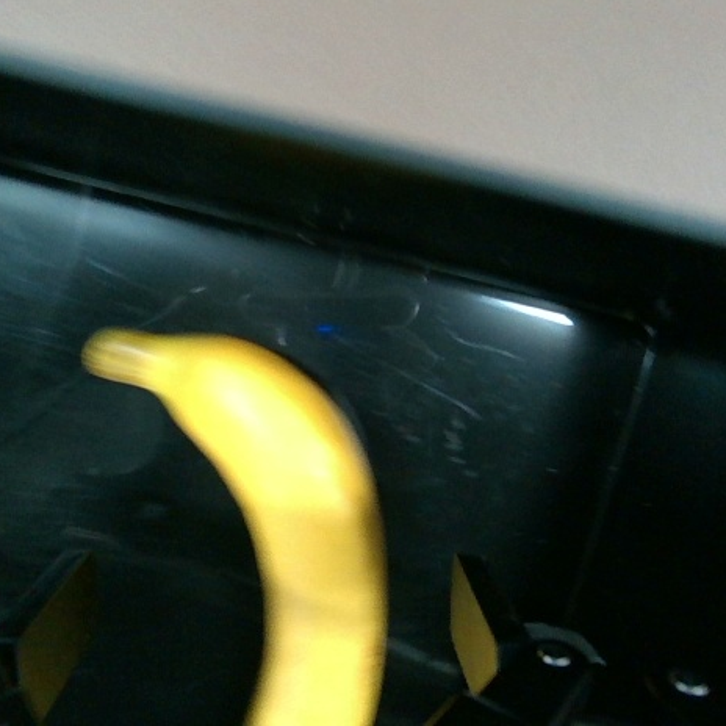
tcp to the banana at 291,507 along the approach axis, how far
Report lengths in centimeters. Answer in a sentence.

The banana at 291,507 lies ahead of the gripper tips, along the gripper axis, by 1.0 centimeters.

